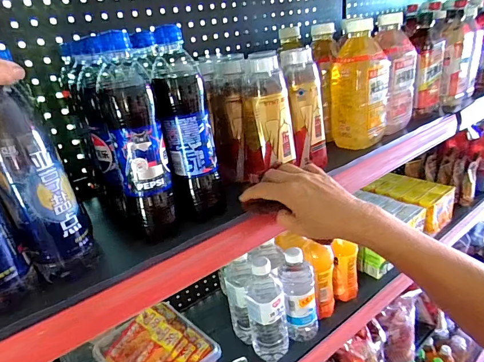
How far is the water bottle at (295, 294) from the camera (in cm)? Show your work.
Endpoints: (290, 247), (307, 341)
True span ≈ 18.2 cm
Span in pixels = √((307 − 290)² + (341 − 247)²) = 96 px
Focal length ≈ 350 px
Depth = focal length × true span ÷ span in pixels = 350 × 18.2 ÷ 96 = 66.4 cm
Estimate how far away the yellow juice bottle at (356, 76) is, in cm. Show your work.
Endpoints: (364, 18), (355, 150)
True span ≈ 23.2 cm
Span in pixels = √((364 − 355)² + (150 − 18)²) = 132 px
Depth = focal length × true span ÷ span in pixels = 350 × 23.2 ÷ 132 = 61.5 cm
